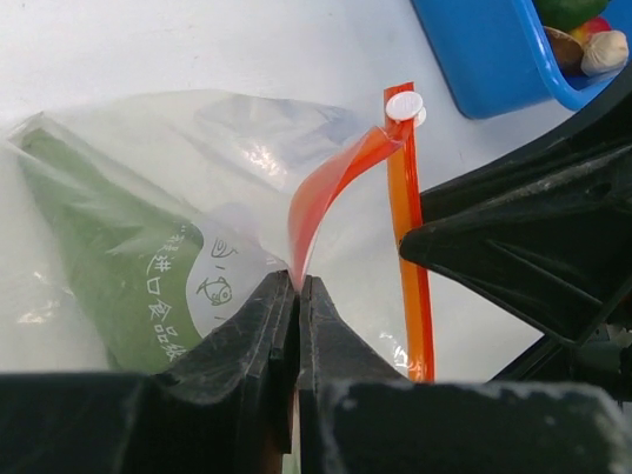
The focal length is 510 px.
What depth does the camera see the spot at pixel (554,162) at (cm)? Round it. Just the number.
21

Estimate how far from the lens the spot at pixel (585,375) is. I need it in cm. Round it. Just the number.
54

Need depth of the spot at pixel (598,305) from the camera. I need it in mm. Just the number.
194

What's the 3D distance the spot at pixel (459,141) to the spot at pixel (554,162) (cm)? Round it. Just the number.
34

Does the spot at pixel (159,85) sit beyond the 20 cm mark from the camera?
yes

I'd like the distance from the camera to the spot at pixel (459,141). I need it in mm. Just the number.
534

